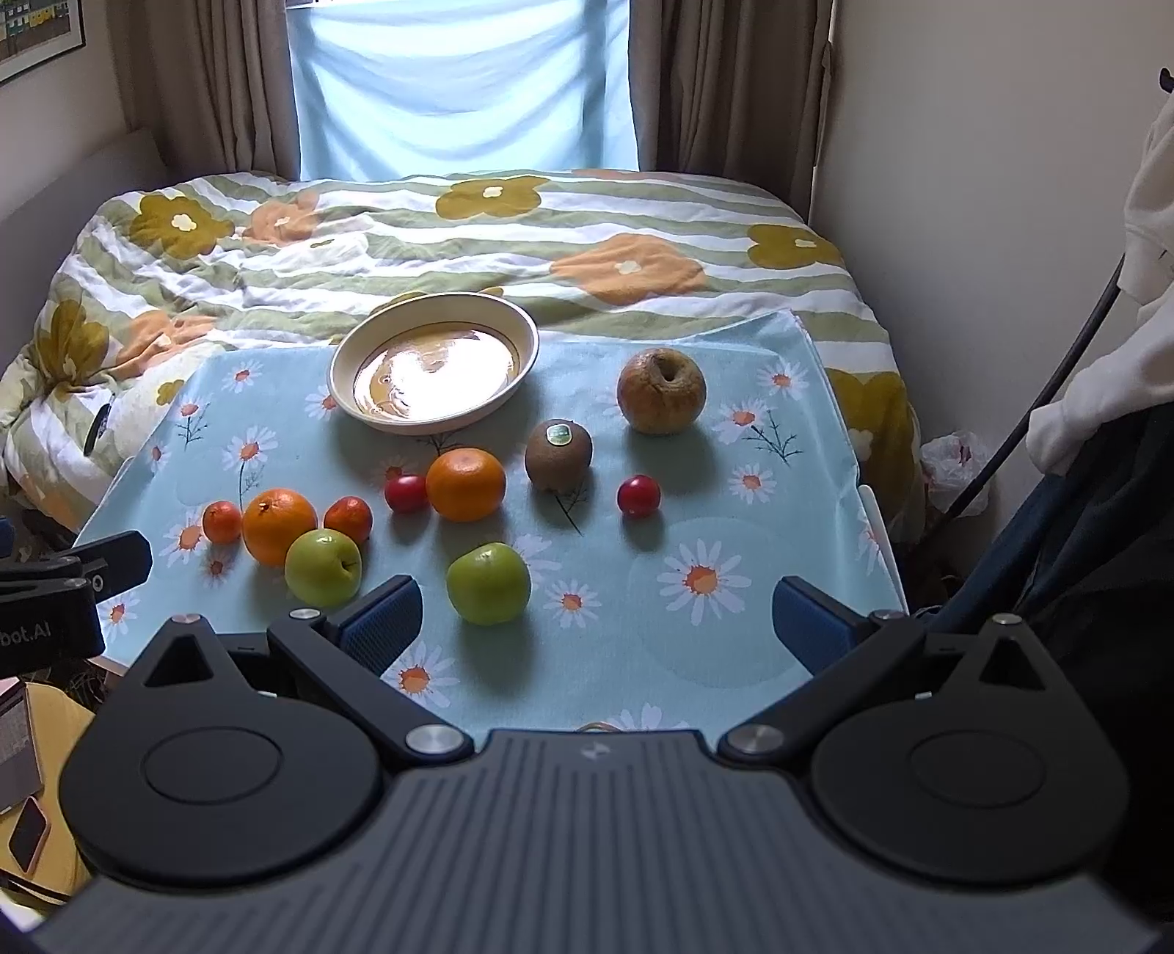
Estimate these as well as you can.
In camera-relative terms, what left/right, up/down and forward/back movement carries the wrinkled brown apple at x=662, y=382 to the position of the daisy cloth at x=646, y=621? 1.9 centimeters to the left, then 16.4 centimeters down, then 7.3 centimeters back
From the daisy cloth at x=646, y=621, which vertical direction in the image leads to the kiwi? Say up or down. up
Does the kiwi measure over 10 centimeters across? nope
Which side is the cream bowl at x=470, y=310 on compared to the wrinkled brown apple in the image, right or left? left
On screen, relative to the cream bowl at x=470, y=310, is the daisy cloth at x=646, y=621 up or down? down
